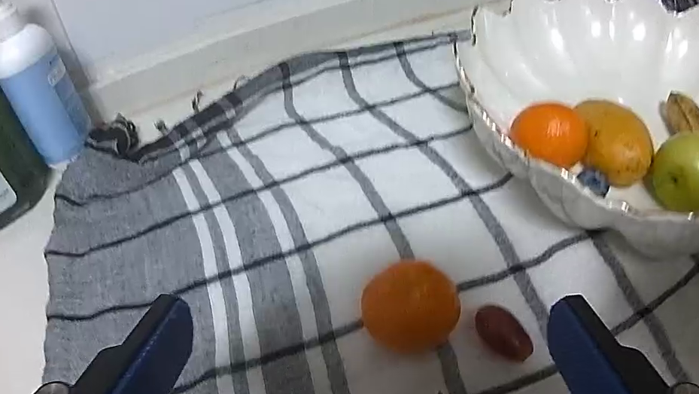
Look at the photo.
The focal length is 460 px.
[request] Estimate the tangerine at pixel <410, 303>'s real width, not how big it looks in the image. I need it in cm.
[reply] 4.4 centimeters
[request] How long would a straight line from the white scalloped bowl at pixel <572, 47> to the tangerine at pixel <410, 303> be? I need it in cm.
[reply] 27.6 centimeters
